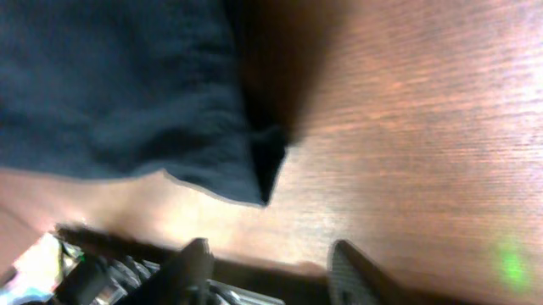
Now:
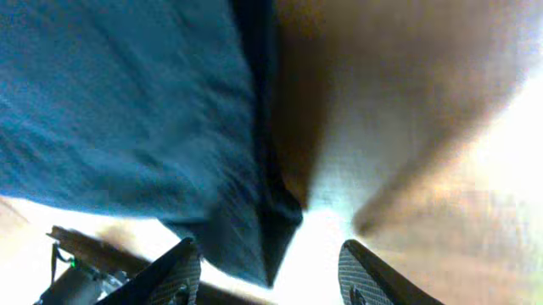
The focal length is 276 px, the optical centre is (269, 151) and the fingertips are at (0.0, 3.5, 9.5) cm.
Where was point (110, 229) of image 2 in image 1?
[113, 215]
